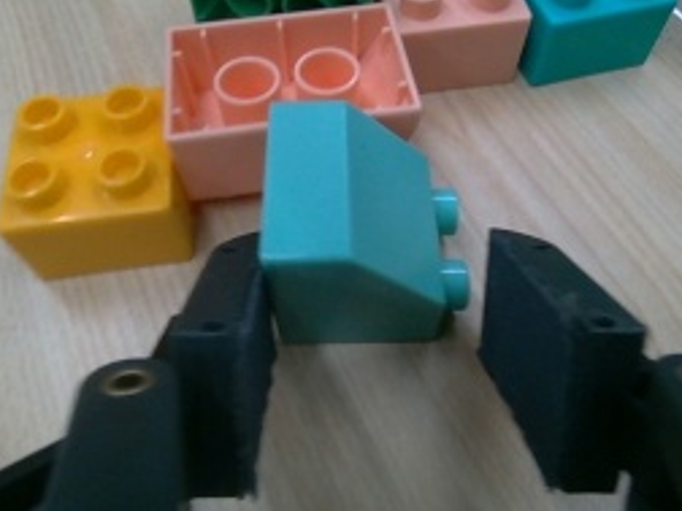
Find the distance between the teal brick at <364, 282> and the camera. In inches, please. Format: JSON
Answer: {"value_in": 3.4}
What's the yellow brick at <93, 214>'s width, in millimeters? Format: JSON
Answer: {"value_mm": 30}
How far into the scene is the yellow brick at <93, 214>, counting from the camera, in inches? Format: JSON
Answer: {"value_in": 4.2}
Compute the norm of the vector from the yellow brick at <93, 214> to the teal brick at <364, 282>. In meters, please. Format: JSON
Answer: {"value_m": 0.053}
